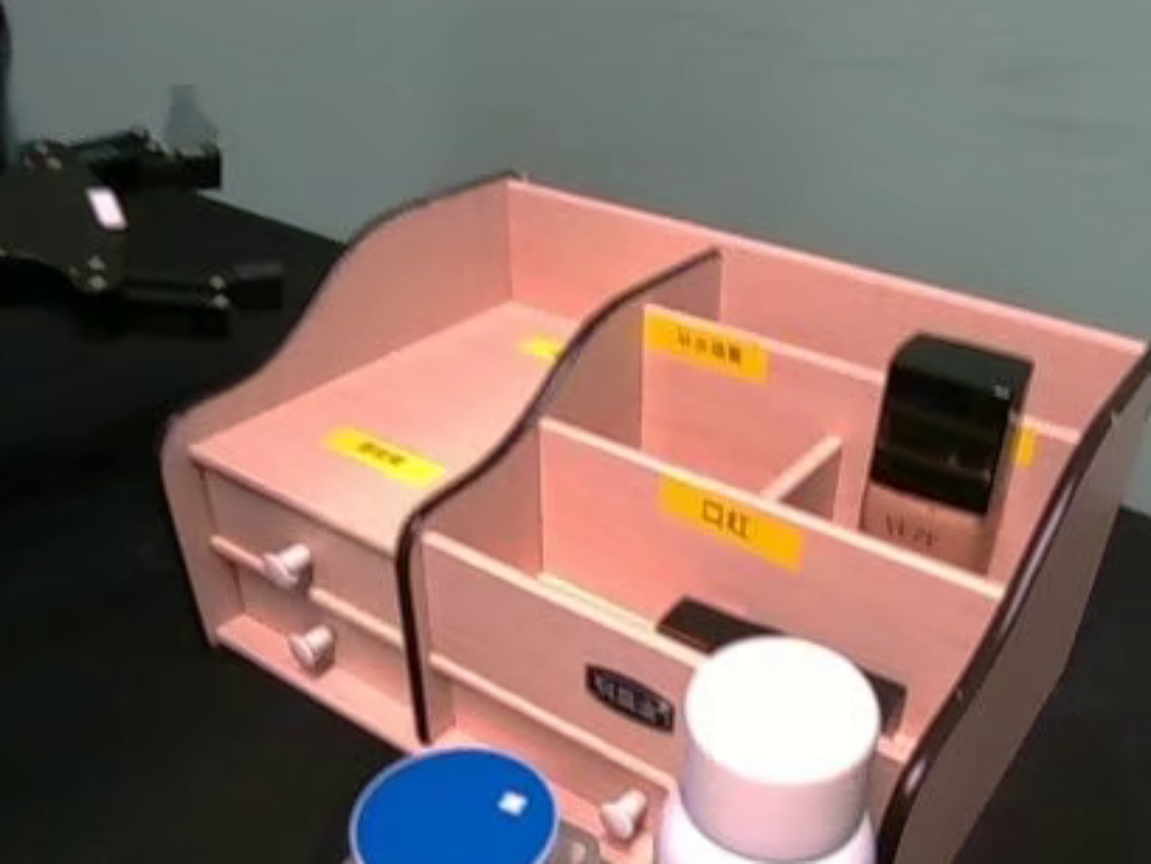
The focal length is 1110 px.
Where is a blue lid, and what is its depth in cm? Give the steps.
Pixel: (454, 820)
Edge pixels: (350, 826), (555, 826)
Span in pixels = 555 − 350 = 205 px
Physical span ≈ 5.3 cm
Depth = focal length × physical span ÷ span in pixels = 1110 × 5.3 ÷ 205 = 28.7 cm
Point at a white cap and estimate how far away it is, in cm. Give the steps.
Pixel: (778, 713)
Edge pixels: (776, 860), (785, 640)
Span in pixels = √((785 − 776)² + (860 − 640)²) = 220 px
Physical span ≈ 4.0 cm
Depth = focal length × physical span ÷ span in pixels = 1110 × 4.0 ÷ 220 = 20.2 cm
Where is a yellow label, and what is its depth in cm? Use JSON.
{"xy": [710, 510], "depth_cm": 33.6}
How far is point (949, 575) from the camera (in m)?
0.300
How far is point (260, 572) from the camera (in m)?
0.395
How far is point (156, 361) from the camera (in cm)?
62.2
